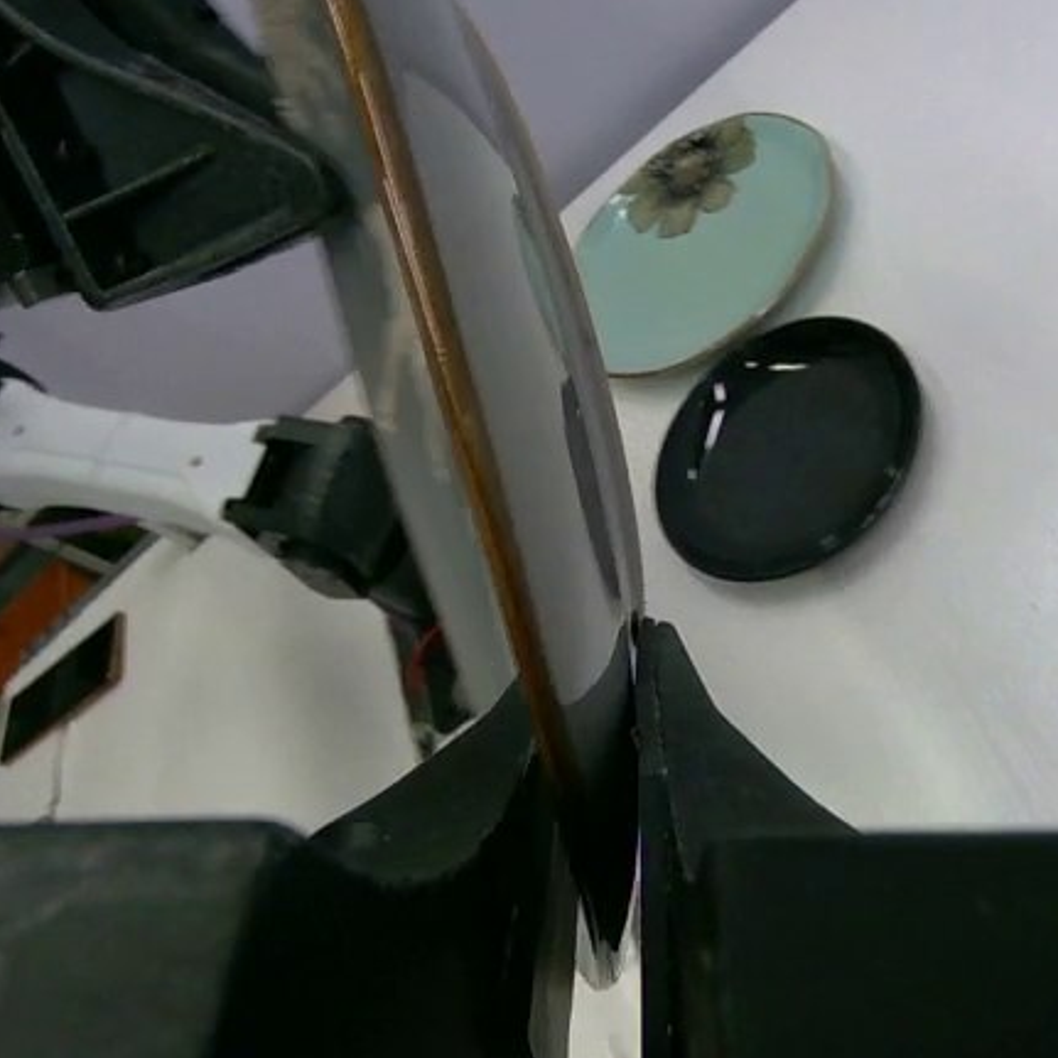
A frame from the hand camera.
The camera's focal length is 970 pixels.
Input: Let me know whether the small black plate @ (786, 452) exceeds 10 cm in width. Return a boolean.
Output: True
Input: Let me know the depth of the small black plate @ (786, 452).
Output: I'd estimate 49.0 cm.
